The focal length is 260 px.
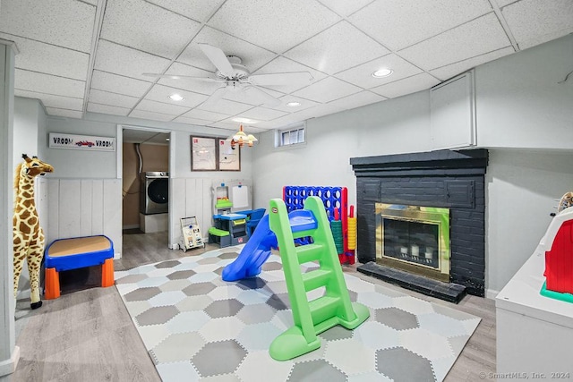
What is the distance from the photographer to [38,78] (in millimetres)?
2715

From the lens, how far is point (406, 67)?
2.74 meters

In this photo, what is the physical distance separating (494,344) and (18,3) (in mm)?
4316

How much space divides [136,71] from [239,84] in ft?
3.68

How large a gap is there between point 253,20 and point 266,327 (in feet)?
8.71

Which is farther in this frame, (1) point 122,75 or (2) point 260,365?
(1) point 122,75

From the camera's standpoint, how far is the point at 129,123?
187 inches

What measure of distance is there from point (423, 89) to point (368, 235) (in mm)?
2272

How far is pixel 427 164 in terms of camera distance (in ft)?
11.1

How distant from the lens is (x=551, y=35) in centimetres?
210

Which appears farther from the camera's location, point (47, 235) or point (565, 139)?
point (47, 235)

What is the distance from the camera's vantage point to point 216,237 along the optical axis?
5.70m

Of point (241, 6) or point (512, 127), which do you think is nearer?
point (241, 6)

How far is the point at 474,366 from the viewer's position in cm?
192

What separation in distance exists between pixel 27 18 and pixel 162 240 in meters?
5.14

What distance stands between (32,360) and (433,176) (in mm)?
4487

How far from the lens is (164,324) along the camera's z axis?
8.30ft

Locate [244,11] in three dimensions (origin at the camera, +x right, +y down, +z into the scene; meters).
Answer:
(-0.30, -1.28, 1.82)

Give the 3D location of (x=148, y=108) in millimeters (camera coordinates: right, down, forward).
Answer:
(-2248, -1339, 4164)

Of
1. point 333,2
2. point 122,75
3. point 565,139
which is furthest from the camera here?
point 122,75

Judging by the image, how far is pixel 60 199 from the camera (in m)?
4.15

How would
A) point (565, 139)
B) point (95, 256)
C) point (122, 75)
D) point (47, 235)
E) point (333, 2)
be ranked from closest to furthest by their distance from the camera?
point (333, 2) → point (565, 139) → point (122, 75) → point (95, 256) → point (47, 235)

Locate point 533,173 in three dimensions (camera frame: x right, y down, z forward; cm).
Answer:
(258, -19, 268)
